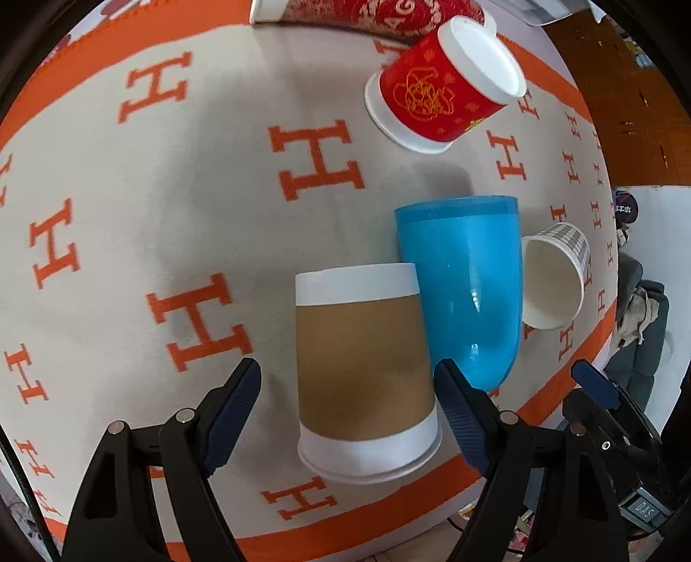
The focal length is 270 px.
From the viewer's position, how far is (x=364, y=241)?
16.5cm

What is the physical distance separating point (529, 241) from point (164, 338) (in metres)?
0.263

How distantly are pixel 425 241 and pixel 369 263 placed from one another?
0.166ft

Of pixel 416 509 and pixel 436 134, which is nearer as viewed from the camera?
pixel 436 134

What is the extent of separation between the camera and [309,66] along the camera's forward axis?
13.6cm

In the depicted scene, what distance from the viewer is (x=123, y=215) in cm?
11.4

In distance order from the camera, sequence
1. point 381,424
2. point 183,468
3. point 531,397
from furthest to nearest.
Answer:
point 531,397 → point 381,424 → point 183,468

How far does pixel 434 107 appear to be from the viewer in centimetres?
12.2

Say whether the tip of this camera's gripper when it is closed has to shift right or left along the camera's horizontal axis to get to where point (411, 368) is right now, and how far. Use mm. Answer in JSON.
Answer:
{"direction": "right", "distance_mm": 26}

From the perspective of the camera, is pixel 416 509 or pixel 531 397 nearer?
pixel 416 509

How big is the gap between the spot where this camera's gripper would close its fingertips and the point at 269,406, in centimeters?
6.7

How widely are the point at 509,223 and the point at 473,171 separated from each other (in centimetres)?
10.3

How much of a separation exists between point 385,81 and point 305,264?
0.134m

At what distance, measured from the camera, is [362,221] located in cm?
16.3

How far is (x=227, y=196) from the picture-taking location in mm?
135

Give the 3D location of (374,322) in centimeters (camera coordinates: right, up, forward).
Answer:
(1.1, -1.0, 9.4)

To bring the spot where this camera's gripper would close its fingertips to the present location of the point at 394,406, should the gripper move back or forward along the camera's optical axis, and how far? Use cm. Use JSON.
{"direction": "back", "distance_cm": 3.9}

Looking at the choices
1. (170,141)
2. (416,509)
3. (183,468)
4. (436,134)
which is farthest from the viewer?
(416,509)

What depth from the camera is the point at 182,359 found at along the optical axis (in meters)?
0.137

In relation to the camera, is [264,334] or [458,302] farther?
[264,334]

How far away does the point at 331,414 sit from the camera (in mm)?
94

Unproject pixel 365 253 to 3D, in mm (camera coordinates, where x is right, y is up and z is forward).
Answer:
(13, 26, 166)

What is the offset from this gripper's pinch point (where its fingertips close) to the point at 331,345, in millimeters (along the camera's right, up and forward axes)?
(-4, 16, -36)

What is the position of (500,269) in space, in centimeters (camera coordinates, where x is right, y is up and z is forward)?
(7.8, 1.2, 11.6)

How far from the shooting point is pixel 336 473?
0.299ft

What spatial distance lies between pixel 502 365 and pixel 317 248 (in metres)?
0.127

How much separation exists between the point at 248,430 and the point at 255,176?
16.3 centimetres
